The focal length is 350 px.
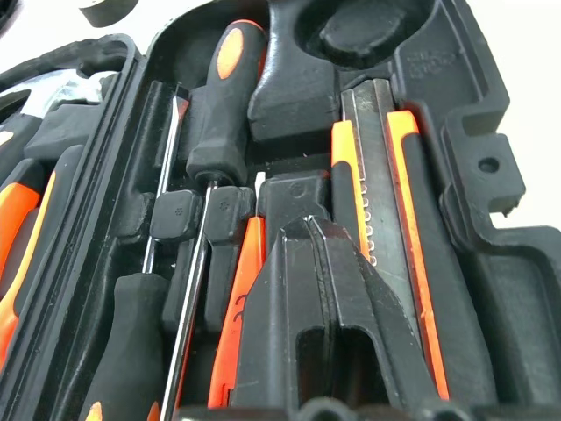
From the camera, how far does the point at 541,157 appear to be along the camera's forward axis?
11.5 centimetres

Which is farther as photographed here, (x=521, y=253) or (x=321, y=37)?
(x=321, y=37)

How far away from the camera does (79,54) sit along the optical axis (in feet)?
0.650

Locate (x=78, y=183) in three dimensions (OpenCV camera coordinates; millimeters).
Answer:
(-81, -12, 138)

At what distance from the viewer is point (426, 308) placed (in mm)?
86

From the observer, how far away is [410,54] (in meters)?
0.125

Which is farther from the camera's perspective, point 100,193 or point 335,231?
point 100,193

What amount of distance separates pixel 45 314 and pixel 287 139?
0.338ft

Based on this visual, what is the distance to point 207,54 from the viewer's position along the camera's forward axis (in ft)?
0.585

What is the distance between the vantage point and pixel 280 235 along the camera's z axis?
0.087 metres

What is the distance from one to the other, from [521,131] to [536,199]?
1.09 inches

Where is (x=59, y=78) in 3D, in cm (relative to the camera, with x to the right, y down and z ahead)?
(-12.6, -7.7, 19.6)

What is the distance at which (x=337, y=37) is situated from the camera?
148 mm

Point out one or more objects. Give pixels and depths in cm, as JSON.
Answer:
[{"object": "orange-and-black utility knife", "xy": [386, 201], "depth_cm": 10.3}, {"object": "small orange tester screwdriver", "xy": [235, 307], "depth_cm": 10.1}]

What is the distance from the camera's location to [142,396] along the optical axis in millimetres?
99

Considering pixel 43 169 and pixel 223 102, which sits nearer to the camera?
pixel 223 102

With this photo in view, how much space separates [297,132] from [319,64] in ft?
0.096

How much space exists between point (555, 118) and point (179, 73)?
163mm
